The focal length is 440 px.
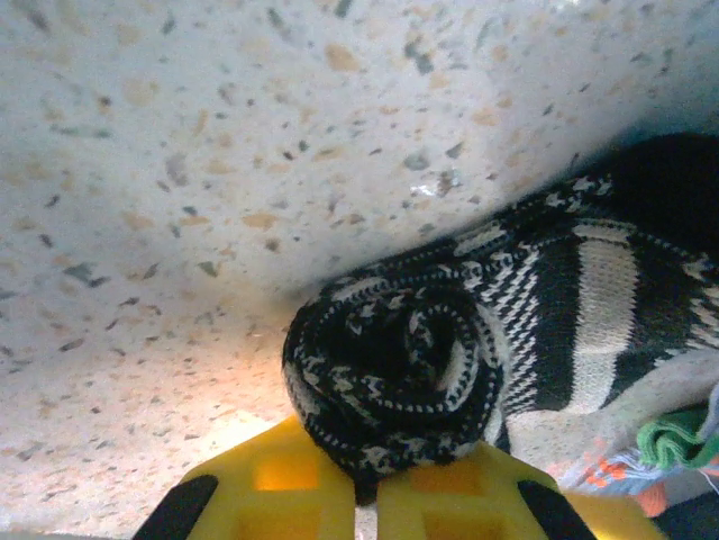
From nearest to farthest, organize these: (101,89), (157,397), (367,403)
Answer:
(101,89) → (367,403) → (157,397)

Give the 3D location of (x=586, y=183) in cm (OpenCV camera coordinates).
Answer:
(4.0, -1.5, 7.6)

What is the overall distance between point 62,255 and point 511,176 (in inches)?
2.78

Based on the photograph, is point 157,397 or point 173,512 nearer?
point 173,512

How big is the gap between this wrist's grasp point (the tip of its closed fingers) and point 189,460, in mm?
55

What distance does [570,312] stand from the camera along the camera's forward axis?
0.091m

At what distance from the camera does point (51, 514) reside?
11.7cm

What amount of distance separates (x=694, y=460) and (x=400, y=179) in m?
0.230

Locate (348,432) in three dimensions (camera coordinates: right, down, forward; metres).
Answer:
(-0.002, 0.026, 0.069)

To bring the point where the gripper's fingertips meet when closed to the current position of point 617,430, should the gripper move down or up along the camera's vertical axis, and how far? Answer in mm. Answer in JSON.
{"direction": "down", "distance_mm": 47}

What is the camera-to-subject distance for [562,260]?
8.1cm

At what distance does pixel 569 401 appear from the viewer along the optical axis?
0.119 metres

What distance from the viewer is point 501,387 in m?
0.074

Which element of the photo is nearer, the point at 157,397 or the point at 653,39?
the point at 653,39

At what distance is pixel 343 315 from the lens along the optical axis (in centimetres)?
7.5

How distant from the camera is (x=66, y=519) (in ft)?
0.401

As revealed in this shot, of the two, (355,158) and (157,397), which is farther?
(157,397)

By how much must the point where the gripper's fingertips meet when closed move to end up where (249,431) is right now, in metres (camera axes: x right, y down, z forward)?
(-0.030, 0.008, 0.021)

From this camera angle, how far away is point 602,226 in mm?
78

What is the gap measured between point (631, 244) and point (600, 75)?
0.101 ft

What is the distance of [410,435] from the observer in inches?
2.82

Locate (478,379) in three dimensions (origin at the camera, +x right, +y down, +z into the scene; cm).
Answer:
(2.0, 1.8, 7.2)

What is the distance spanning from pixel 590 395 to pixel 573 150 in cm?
7.5

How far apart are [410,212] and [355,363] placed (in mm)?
28

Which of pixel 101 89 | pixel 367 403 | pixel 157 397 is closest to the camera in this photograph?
pixel 101 89

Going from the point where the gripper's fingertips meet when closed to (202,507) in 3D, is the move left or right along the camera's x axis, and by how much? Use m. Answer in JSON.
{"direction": "left", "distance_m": 0.021}

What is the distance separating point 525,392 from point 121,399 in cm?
9.5
